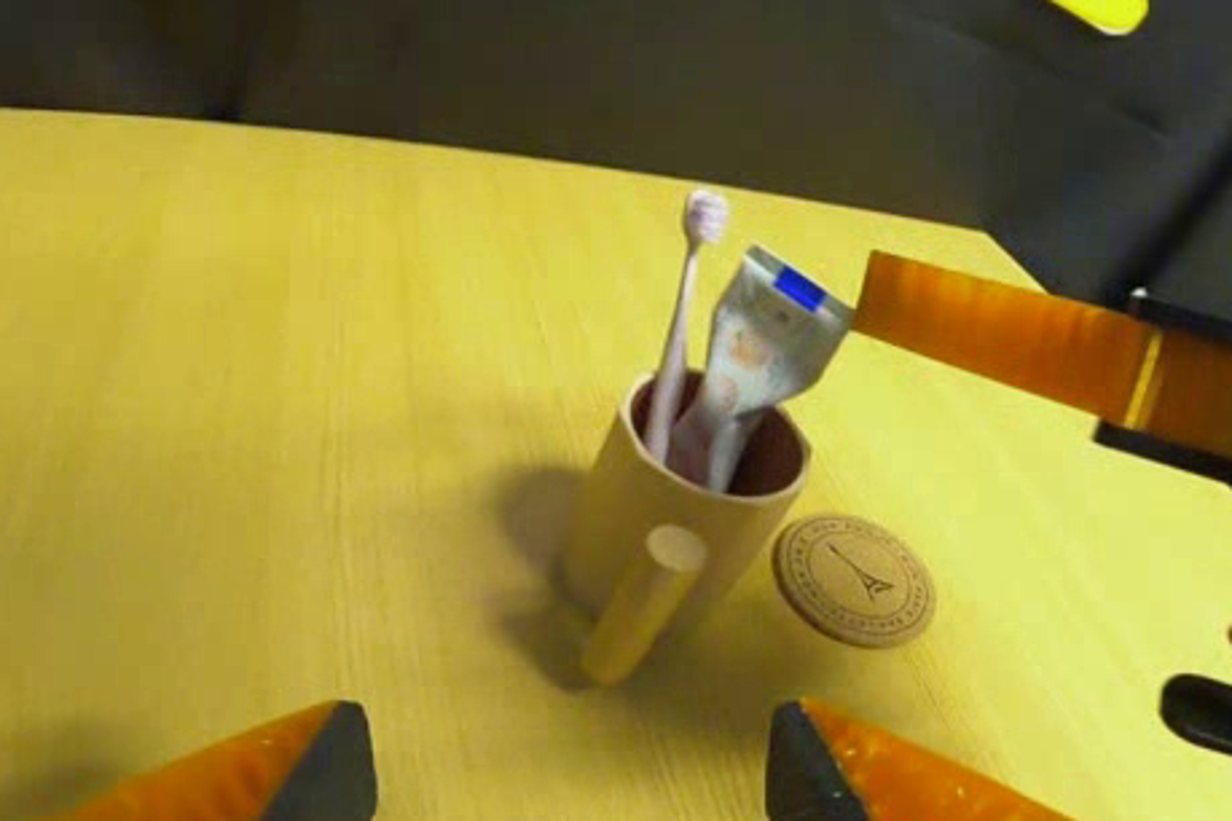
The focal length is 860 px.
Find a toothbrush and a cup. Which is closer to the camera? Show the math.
Toothbrush: pixel (656, 433), depth ≈ 31.1 cm
Cup: pixel (666, 540), depth ≈ 26.9 cm
Depths: 26.9 < 31.1
Answer: cup
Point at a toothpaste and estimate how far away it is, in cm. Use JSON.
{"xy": [774, 325], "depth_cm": 28.5}
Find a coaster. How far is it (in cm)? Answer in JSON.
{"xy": [860, 586], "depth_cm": 40.1}
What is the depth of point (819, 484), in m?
0.466
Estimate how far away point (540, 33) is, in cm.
57.8
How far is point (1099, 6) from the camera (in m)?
0.606
